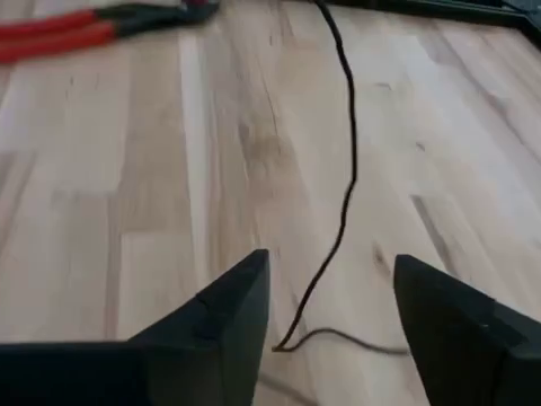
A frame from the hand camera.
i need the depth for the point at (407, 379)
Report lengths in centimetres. Approximately 21.0 centimetres.
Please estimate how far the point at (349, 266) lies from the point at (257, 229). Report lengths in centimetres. Approximately 6.9 centimetres.
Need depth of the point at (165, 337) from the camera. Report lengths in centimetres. Approximately 6.0 centimetres.
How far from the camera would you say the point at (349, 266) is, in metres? Approximately 0.250 metres.
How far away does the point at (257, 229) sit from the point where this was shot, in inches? Approximately 10.1 inches.
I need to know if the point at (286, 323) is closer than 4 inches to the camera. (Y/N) N.
